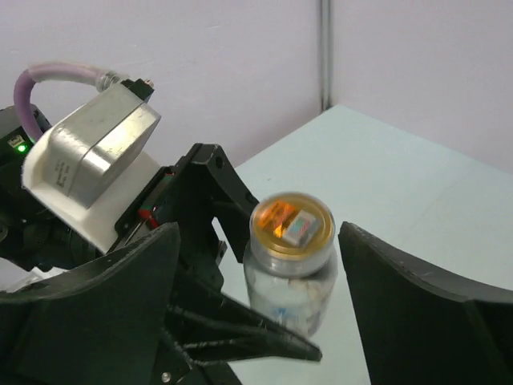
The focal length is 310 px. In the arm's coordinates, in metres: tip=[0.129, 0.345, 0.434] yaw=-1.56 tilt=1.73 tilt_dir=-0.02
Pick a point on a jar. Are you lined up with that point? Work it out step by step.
Jar: at (291, 260)
Where the gripper would land if it went straight down: (258, 232)
Offset right in the image ~ 0.014 m
Offset up in the image ~ -0.010 m
Image right, in the arm's axes = (cos(yaw), sin(yaw)) = (cos(-1.56), sin(-1.56)) = (0.011, -1.000)
Image up, in the arm's axes = (-sin(yaw), cos(yaw)) = (1.000, 0.011)
Move = offset right * image right + offset up * image up = 0.014 * (0.011, -1.000) + (-0.010) * (1.000, 0.011) = (-0.010, -0.014) m
Target = tip + move = (0.129, 0.345) + (-0.010, -0.014) = (0.119, 0.331) m
Length of the move = sqrt((-0.010)**2 + (-0.014)**2) = 0.017 m
Lined up (within 0.02 m)? 0.017 < 0.02, so yes
